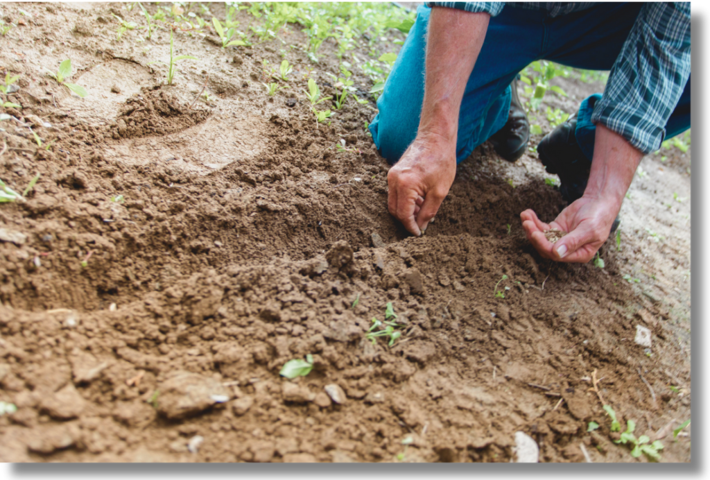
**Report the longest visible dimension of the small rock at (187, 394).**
81 mm

